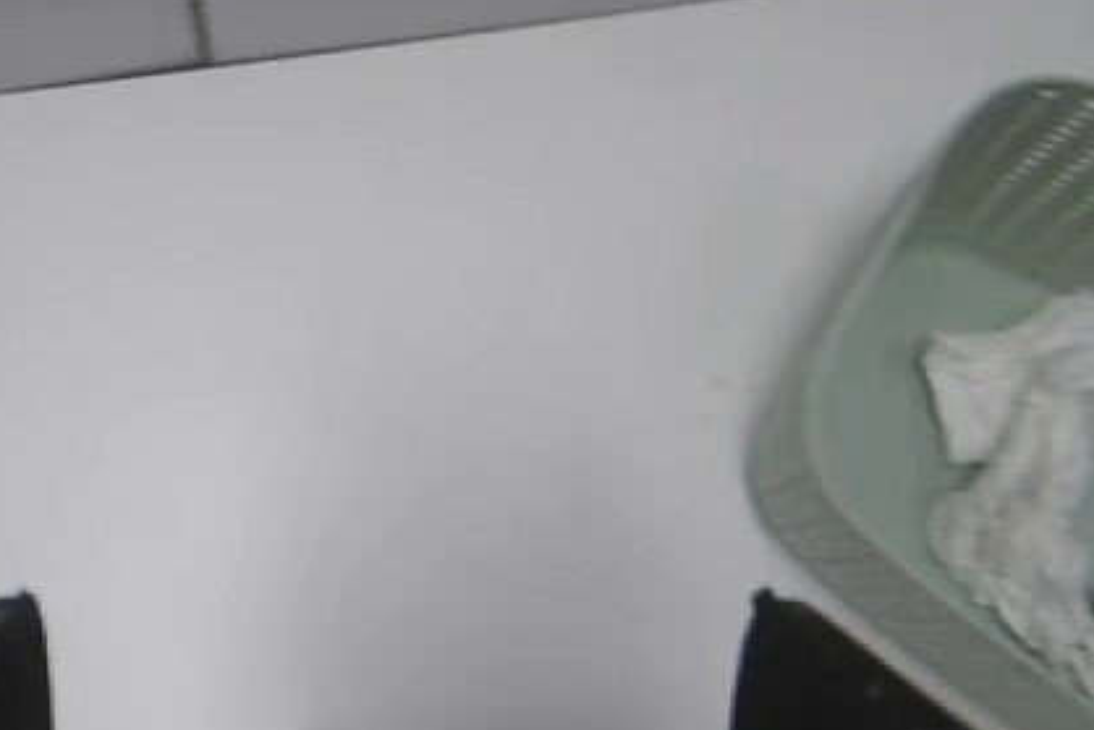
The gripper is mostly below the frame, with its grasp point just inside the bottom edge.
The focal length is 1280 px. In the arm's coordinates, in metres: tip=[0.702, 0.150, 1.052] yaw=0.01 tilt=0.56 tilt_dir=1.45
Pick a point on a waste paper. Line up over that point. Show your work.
Waste paper: pixel (1042, 456)
Where the gripper would land: (302, 638)
Offset right in the picture ~ 0.236 m
Offset up in the picture ~ 0.062 m
Picture right, in the arm's axes = (cos(yaw), sin(yaw)) = (cos(0.01), sin(0.01)) = (1.000, 0.010)
Picture up, in the arm's axes = (-sin(yaw), cos(yaw)) = (-0.010, 1.000)
Move = offset right * picture right + offset up * picture up = 0.236 * (1.000, 0.010) + 0.062 * (-0.010, 1.000) = (0.235, 0.064) m
New position = tip + move = (0.702, 0.150) + (0.235, 0.064) = (0.937, 0.214) m
Distance to move = sqrt(0.235**2 + 0.064**2) = 0.244 m
Already lined up (within 0.02 m)? 0.244 >= 0.02, so no
